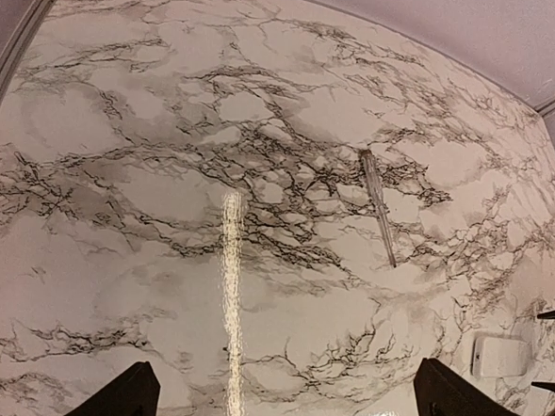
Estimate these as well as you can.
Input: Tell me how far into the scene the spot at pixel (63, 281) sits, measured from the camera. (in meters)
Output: 0.213 m.
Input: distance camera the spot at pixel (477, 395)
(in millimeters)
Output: Somewhere near 61 mm.
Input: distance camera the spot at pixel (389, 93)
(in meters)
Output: Depth: 0.412 m.
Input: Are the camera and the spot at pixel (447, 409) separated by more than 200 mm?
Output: No
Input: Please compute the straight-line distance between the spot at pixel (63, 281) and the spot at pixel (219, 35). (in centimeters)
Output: Best guess: 31.7 cm.
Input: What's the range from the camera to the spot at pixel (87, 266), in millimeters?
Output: 224 mm or so.
